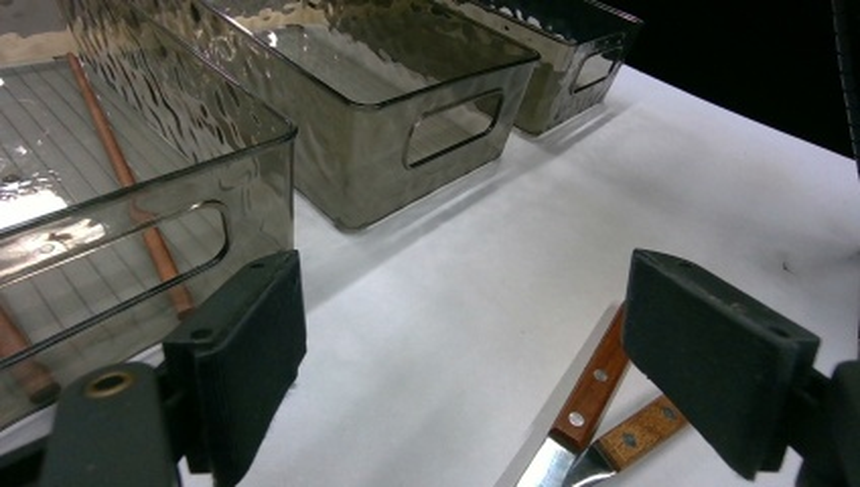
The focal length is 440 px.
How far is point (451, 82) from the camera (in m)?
0.221
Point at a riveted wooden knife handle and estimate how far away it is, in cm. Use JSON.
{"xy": [575, 427], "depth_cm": 16.9}
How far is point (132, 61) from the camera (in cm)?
24.5
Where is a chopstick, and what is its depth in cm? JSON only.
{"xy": [120, 167], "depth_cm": 23.1}
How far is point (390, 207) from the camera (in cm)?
25.0
